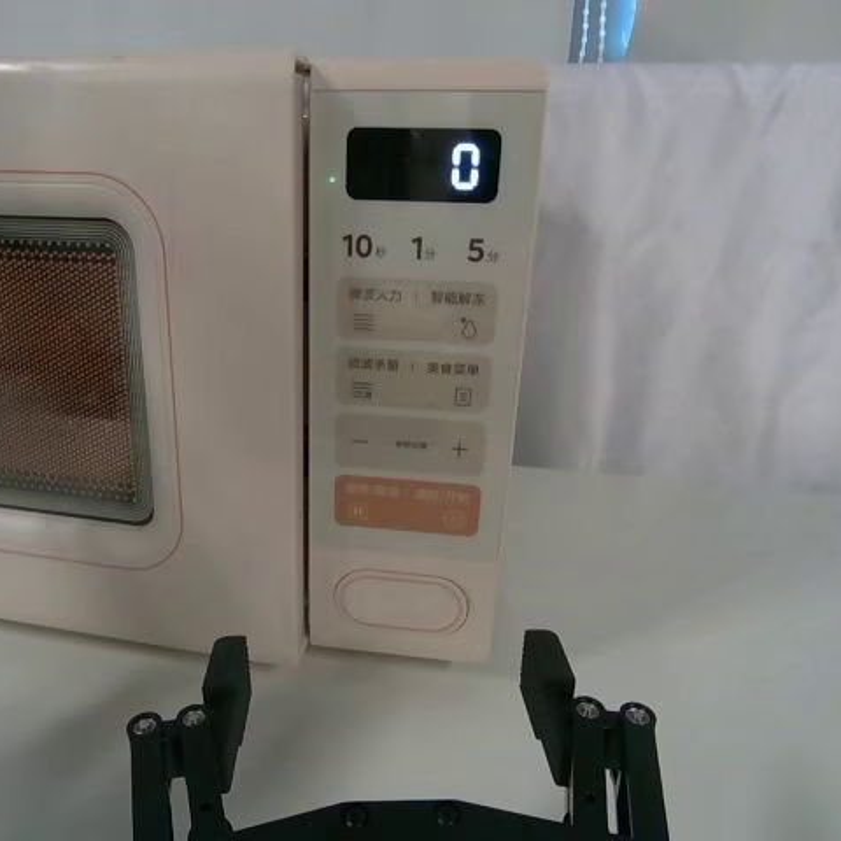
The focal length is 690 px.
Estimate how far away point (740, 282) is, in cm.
55.3
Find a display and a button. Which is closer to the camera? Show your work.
Display: at (395, 165), depth ≈ 23.7 cm
Button: at (379, 600), depth ≈ 29.6 cm
Compare the depths: 23.7 < 29.6
Closer to the camera: display
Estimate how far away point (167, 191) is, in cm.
25.2
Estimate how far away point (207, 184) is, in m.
0.249
